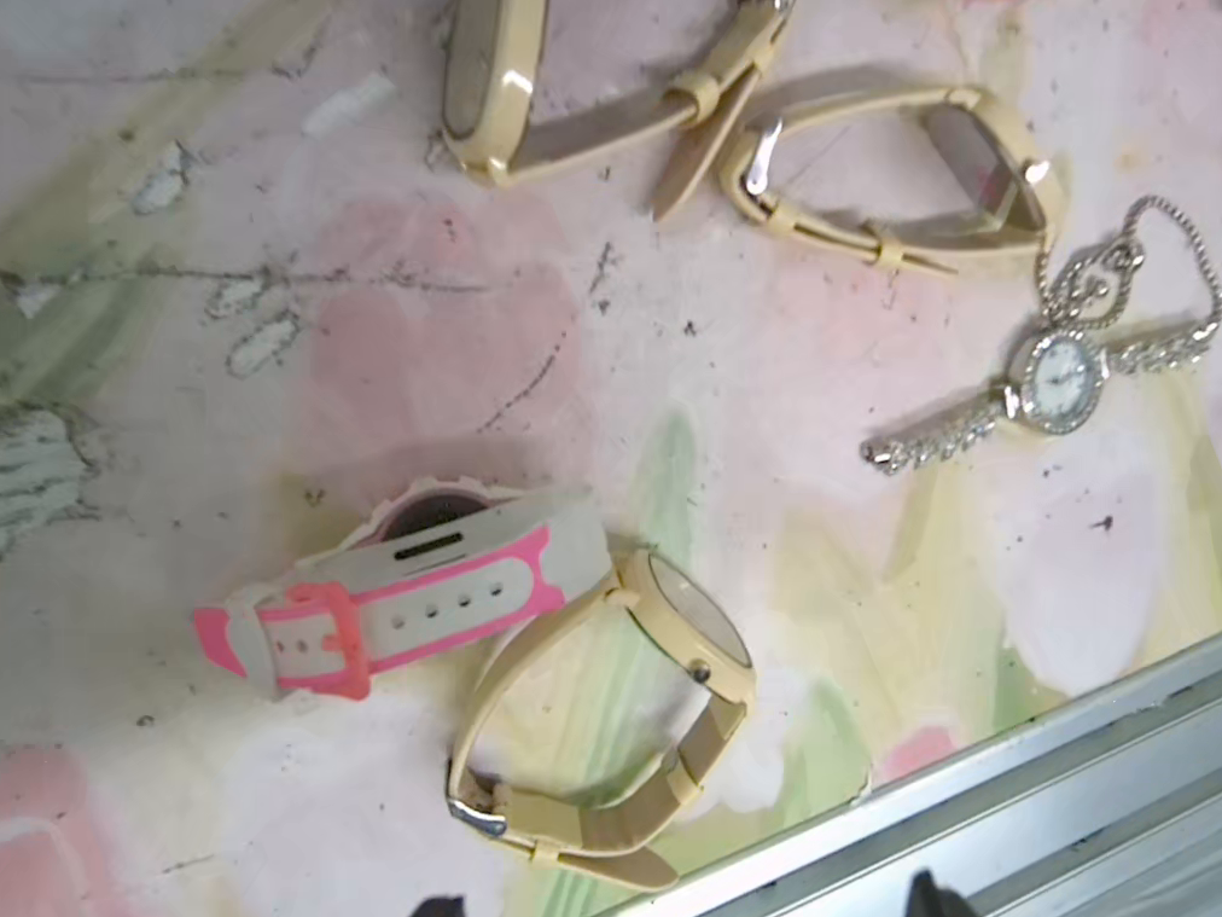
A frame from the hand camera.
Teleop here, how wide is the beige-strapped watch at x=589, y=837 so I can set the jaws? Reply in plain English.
To grasp the beige-strapped watch at x=589, y=837, the gripper must open about 5.5 cm.
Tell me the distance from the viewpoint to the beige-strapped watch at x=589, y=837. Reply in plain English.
The beige-strapped watch at x=589, y=837 has a depth from the camera of 18.0 cm.
